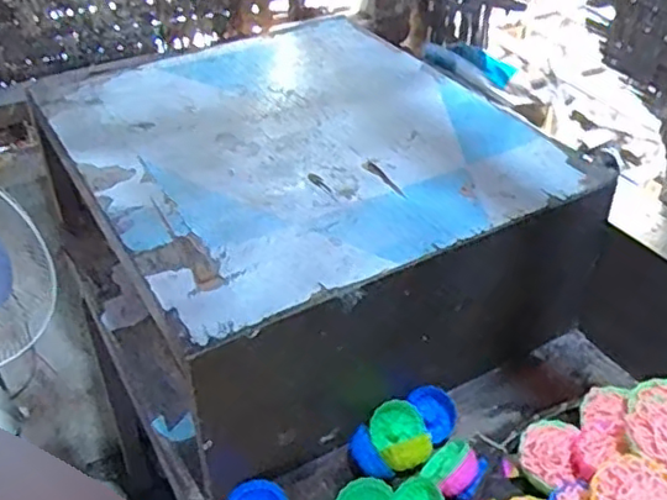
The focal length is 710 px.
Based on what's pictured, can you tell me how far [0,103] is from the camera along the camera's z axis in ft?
3.856

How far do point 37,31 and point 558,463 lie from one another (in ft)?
3.547

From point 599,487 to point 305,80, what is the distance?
714 millimetres

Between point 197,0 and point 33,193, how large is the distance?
0.459 meters

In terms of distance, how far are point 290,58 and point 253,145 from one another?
275 millimetres

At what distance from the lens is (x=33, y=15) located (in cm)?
119.2

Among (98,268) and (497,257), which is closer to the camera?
(497,257)

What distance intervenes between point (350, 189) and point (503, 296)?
21.4 centimetres

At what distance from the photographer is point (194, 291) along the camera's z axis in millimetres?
665

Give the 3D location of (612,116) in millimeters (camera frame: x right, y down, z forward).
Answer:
(453, -217, 1176)

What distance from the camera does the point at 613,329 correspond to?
0.919 meters

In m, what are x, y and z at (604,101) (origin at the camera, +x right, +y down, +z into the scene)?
(0.450, -0.246, 1.198)

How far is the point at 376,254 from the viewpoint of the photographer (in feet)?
2.332

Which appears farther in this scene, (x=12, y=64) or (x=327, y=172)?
(x=12, y=64)

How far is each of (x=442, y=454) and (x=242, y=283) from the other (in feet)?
0.983

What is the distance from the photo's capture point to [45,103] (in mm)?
915

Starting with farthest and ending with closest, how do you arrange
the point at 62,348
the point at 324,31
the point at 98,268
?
the point at 62,348
the point at 324,31
the point at 98,268

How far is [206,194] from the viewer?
2.627 feet

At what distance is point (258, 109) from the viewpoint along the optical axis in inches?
37.29

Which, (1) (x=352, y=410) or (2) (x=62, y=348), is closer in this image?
(1) (x=352, y=410)

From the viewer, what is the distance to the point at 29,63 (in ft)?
4.027

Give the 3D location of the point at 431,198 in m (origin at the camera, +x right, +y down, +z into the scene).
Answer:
(0.109, -0.058, 0.800)

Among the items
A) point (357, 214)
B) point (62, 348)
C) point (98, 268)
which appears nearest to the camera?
point (357, 214)
